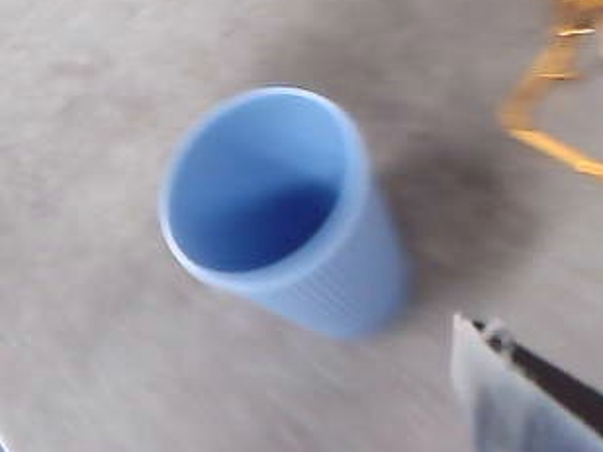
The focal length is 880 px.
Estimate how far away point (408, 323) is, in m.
0.391
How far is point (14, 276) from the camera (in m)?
0.501
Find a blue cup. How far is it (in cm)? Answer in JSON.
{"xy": [273, 212], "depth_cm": 39.7}
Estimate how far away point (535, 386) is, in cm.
11.1
